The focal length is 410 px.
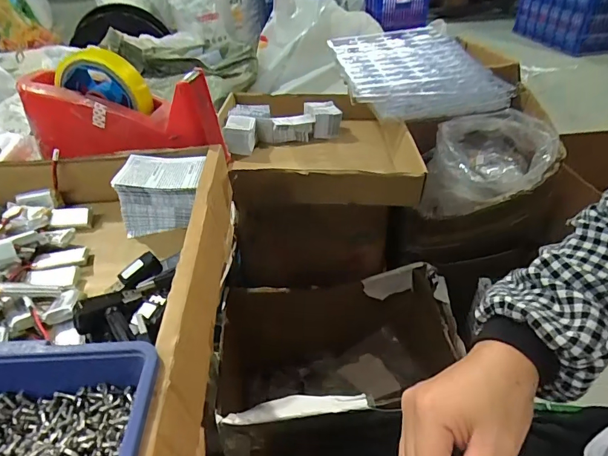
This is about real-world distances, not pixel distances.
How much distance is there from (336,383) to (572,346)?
2.397ft

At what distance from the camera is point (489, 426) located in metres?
0.23

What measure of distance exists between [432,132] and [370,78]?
19.4 centimetres

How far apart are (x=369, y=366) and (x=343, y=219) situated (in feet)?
1.01

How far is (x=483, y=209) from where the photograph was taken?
75.2 cm

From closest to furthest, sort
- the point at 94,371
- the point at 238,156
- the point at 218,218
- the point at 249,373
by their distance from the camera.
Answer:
the point at 94,371, the point at 218,218, the point at 238,156, the point at 249,373

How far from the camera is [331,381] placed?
0.93 m

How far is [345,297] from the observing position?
0.83 meters

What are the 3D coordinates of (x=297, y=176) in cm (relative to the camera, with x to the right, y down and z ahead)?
(-1.0, -7.9, 61.9)

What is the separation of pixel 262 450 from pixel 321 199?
43.0cm

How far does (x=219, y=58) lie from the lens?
1.42 metres

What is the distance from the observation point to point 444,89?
738 millimetres

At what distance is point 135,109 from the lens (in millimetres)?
404

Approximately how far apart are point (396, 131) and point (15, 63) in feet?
7.18

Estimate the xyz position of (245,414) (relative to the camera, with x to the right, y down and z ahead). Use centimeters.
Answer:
(-9.0, 28.5, 61.8)

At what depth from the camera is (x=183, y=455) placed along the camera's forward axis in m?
0.19

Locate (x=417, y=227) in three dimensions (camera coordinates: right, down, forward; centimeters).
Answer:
(22.0, -0.1, 79.9)

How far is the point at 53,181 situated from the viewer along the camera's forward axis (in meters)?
0.38

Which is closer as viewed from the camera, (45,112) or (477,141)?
(45,112)

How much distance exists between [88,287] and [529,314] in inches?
12.62

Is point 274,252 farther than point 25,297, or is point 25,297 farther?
point 274,252

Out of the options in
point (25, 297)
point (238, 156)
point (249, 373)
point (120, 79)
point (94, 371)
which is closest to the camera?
point (94, 371)
